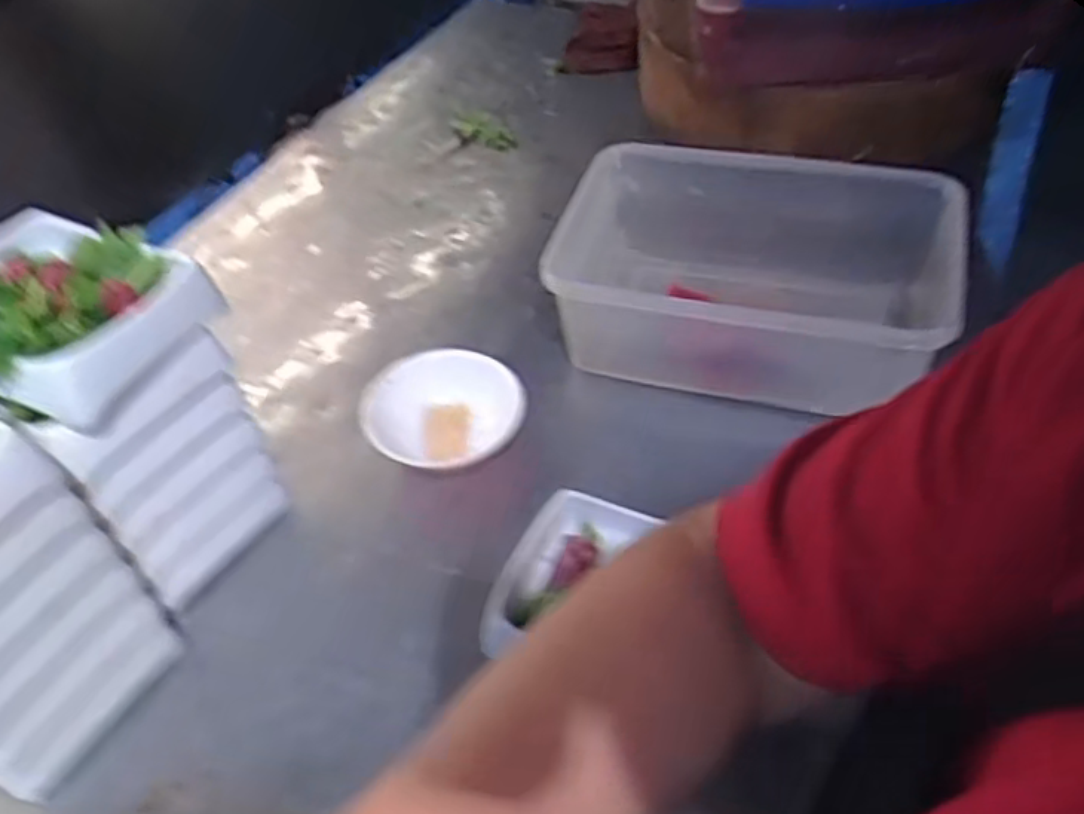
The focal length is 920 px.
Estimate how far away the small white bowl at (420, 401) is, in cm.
74.8
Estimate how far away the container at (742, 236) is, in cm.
78.6
